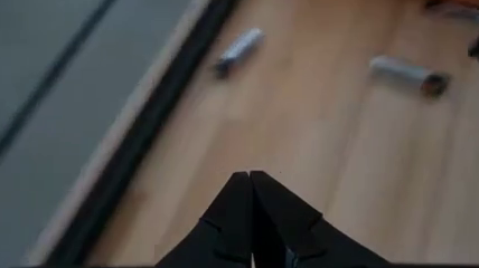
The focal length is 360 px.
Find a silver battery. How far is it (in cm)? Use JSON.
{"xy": [249, 39], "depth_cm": 29.0}
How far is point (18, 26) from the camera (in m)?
1.683
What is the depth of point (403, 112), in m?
0.246
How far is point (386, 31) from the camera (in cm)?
27.8
